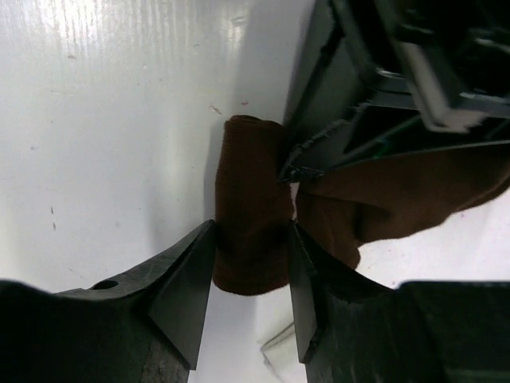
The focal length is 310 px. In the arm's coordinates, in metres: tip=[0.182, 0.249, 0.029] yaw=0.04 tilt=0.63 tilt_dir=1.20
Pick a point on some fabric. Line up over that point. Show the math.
Fabric: at (395, 197)
Spot straight below the gripper: (250, 228)
Gap right in the picture ≈ 0.087 m
Gap up in the picture ≈ 0.005 m
Picture right, in the arm's axes = (cos(yaw), sin(yaw)) = (cos(0.04), sin(0.04)) = (0.999, 0.040)
Picture up, in the arm's axes = (-sin(yaw), cos(yaw)) = (-0.040, 0.999)
Move = gap right × picture right + gap up × picture up = 0.087 × (0.999, 0.040) + 0.005 × (-0.040, 0.999) = (0.087, 0.008) m
New position = tip + move = (0.182, 0.249) + (0.087, 0.008) = (0.269, 0.257) m
Distance to move = √(0.087² + 0.008²) = 0.087 m
Lined up to begin with (within 0.02 m)? 0.087 ≥ 0.02, so no
